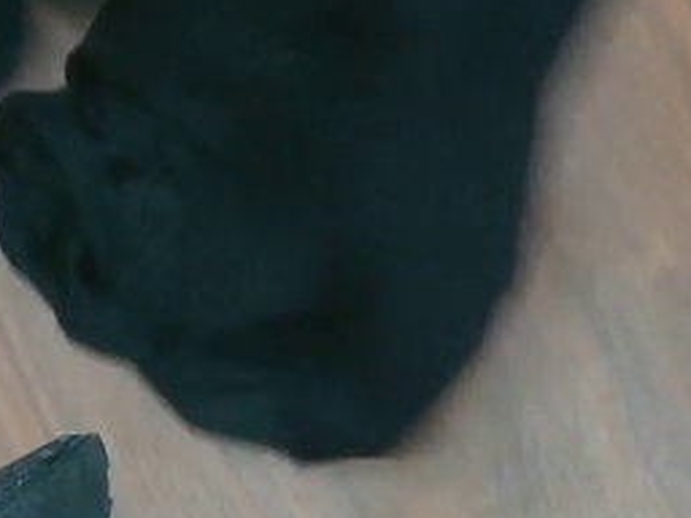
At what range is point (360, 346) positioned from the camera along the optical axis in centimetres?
33.9

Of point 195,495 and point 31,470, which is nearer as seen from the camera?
point 31,470

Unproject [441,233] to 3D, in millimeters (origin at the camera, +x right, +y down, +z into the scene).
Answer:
(32, -8, 353)

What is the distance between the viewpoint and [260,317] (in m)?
0.349

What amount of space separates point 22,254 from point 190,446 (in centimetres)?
8.7

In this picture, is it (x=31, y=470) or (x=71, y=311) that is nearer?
(x=31, y=470)

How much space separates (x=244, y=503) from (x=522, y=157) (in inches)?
6.30

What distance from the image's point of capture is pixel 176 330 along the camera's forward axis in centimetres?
35.4

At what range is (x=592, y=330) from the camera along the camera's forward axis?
37.6 centimetres

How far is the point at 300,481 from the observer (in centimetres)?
37.2

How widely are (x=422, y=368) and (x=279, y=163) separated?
85mm

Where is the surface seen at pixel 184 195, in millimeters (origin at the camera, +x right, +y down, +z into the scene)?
(-54, -21, 364)

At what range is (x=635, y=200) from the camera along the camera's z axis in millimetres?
385

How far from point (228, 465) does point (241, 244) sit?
0.079 m

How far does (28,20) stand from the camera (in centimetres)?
38.9

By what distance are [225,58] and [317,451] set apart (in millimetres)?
136

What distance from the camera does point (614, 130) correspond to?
39.2 cm

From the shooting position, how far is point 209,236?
363 mm

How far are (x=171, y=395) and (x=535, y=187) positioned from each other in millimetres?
150

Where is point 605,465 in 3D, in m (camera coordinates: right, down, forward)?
(0.091, 0.073, 0.364)
